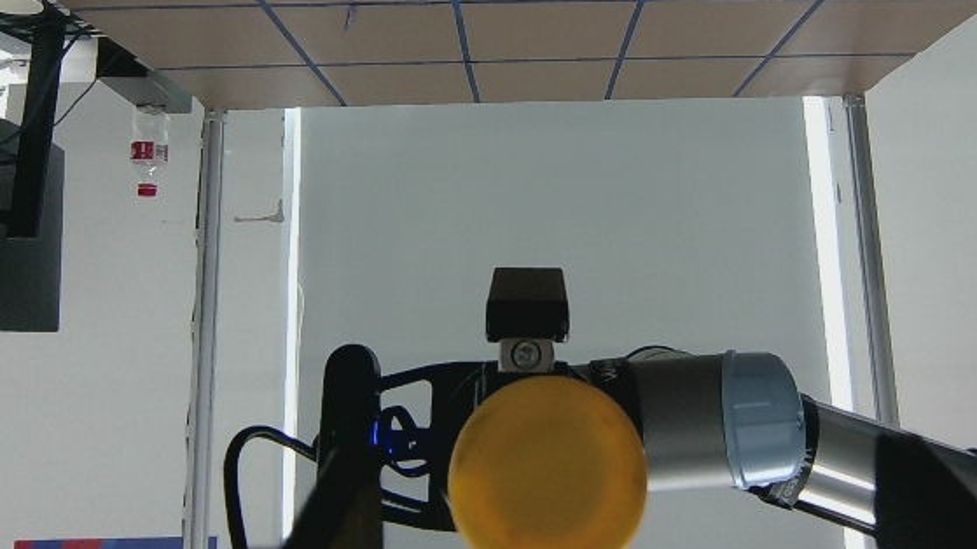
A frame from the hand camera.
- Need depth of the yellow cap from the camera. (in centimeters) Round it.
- 17 cm.
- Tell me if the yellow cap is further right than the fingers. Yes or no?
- No.
